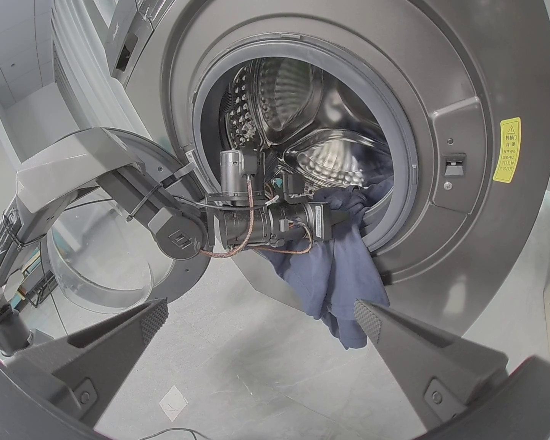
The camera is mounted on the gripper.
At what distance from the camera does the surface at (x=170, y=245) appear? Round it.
approximately 21 cm
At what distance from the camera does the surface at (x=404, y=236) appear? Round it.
approximately 21 cm
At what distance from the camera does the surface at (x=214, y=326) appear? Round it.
approximately 64 cm
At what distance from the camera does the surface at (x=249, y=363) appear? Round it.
approximately 50 cm
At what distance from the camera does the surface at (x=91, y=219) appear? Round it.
approximately 30 cm
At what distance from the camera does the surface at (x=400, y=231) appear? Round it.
approximately 21 cm
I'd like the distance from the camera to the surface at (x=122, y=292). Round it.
approximately 40 cm
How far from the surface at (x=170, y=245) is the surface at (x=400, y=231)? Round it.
approximately 27 cm
